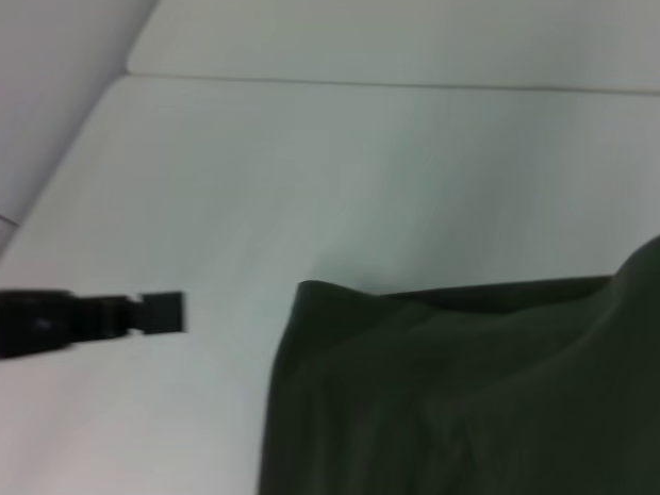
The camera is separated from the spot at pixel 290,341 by 37.1 cm.
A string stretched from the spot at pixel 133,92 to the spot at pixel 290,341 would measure 45.0 cm.
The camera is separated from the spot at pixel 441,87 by 45.3 cm.
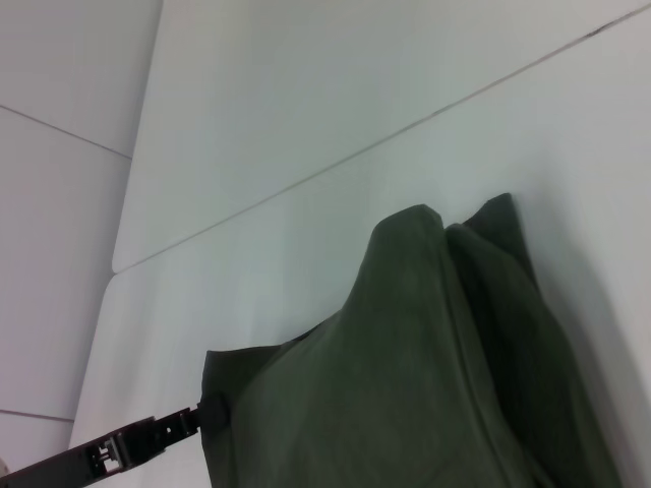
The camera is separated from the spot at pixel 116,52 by 100.6 cm.
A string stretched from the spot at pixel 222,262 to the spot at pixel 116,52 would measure 55.7 cm.
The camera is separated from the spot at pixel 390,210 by 44.1 cm.
